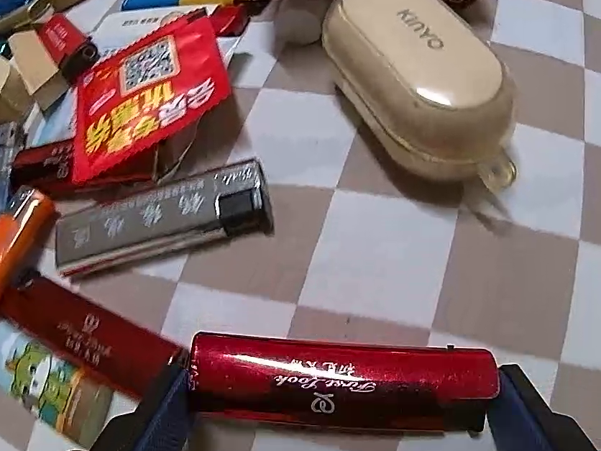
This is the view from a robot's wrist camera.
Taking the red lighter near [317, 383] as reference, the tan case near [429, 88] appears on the right side in the photo.
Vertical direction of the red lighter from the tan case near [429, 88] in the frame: down
